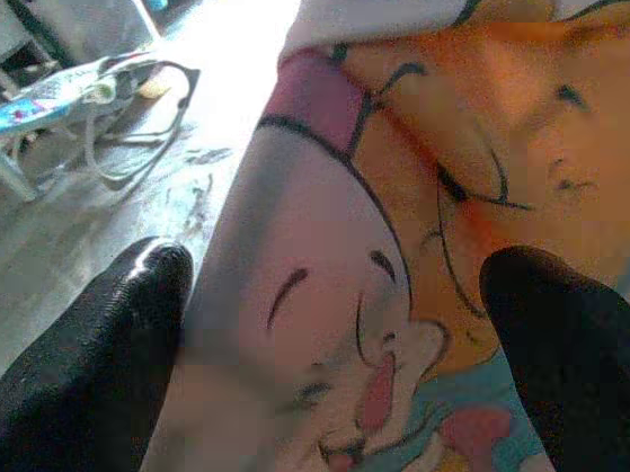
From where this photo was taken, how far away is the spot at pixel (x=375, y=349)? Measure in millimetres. 123 mm or so.
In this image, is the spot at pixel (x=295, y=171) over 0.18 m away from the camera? Nope
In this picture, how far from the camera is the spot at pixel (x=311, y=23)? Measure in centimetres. Looks like 9.8 cm.
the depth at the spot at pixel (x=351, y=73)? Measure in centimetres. The spot at pixel (x=351, y=73) sits about 9.8 cm away.
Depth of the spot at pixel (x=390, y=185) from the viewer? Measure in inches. Estimated at 4.3 in.
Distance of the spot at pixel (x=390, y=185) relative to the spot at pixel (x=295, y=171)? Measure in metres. Close to 0.025 m.
